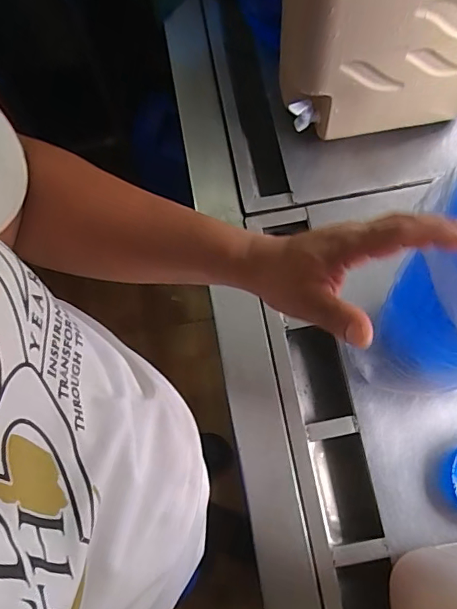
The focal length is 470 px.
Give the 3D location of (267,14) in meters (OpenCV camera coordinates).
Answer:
(0.077, -0.528, 0.909)

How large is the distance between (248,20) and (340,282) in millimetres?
865

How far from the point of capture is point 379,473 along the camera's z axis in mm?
671

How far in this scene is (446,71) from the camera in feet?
2.392

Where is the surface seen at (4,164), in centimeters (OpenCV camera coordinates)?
(-15.5, -9.6, 35.0)

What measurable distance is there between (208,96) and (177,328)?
764mm

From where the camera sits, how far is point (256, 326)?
2.554ft

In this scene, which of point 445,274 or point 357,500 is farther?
point 357,500

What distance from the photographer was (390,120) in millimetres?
819

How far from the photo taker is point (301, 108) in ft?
2.642

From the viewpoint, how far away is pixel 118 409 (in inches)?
12.47

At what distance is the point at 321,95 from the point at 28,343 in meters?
0.653

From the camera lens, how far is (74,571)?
24.5 centimetres

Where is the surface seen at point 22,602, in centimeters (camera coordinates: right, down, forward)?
(-8.9, 13.0, 20.3)

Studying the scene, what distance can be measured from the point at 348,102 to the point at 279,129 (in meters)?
0.178

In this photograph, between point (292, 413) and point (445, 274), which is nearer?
point (445, 274)

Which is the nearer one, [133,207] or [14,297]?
[14,297]

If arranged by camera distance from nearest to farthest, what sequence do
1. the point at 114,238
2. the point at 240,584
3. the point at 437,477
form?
1. the point at 114,238
2. the point at 437,477
3. the point at 240,584

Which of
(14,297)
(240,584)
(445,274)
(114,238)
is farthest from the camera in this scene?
(240,584)

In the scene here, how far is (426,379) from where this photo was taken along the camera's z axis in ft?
1.842

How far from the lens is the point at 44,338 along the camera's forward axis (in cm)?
28.3

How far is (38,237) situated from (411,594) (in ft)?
1.785

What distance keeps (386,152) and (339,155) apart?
84mm
